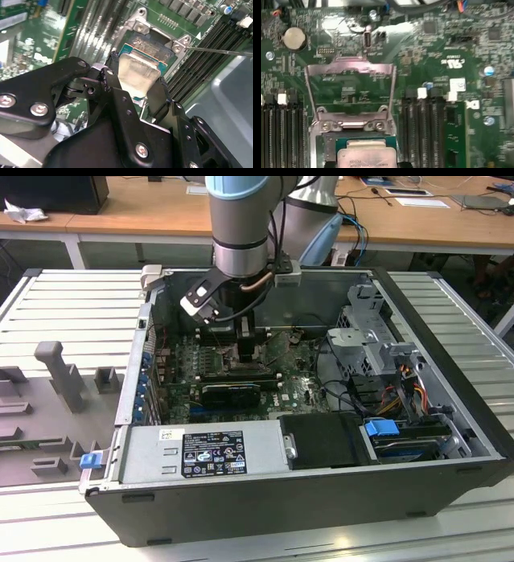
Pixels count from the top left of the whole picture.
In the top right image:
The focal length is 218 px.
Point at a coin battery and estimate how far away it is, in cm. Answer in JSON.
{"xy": [295, 37], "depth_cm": 19.2}
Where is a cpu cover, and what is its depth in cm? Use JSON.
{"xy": [348, 69], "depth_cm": 19.5}
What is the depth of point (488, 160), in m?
0.188
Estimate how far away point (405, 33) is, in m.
0.197
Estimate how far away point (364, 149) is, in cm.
15.7
